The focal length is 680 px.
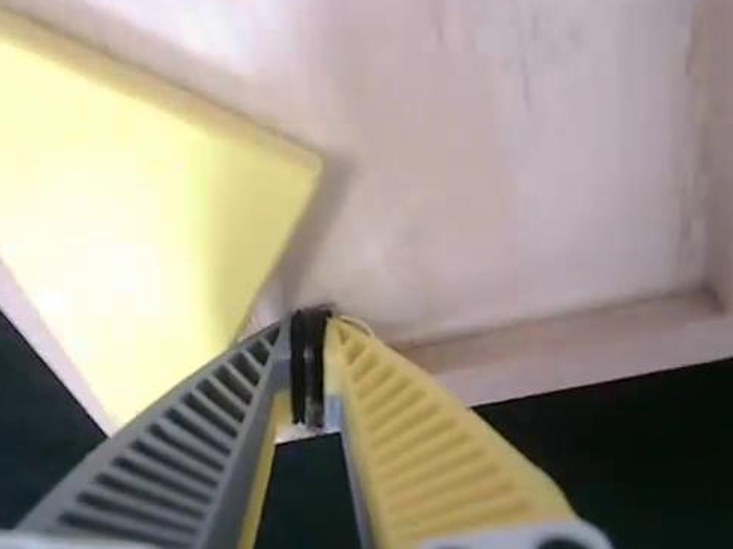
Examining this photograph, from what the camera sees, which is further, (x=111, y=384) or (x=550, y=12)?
(x=111, y=384)

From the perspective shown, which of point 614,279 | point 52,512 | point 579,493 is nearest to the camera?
point 52,512

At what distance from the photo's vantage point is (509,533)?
3.10 inches

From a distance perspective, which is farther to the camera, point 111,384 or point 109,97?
point 111,384

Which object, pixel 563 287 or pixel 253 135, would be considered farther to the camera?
pixel 563 287

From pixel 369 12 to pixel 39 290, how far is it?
0.216ft

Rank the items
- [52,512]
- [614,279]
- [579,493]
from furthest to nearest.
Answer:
1. [579,493]
2. [614,279]
3. [52,512]

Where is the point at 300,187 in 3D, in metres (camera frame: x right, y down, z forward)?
(-0.009, -0.012, 0.093)

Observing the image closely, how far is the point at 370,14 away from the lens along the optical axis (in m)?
0.084

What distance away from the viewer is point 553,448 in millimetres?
138

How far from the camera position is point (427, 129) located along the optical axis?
0.094m

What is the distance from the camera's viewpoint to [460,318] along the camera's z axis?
11.5cm

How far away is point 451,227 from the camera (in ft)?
0.341

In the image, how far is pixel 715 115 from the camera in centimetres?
9.2

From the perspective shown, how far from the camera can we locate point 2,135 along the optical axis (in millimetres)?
88

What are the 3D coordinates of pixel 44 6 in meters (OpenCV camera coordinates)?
(-0.041, -0.034, 0.082)

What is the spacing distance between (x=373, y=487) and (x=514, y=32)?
2.43 inches

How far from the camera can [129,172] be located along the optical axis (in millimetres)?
92

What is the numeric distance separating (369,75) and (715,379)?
0.280 feet

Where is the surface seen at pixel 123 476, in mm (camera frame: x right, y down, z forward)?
(-31, 26, 88)

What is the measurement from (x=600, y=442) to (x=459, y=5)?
0.300 ft

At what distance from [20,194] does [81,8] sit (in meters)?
0.028

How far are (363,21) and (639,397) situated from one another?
87 mm
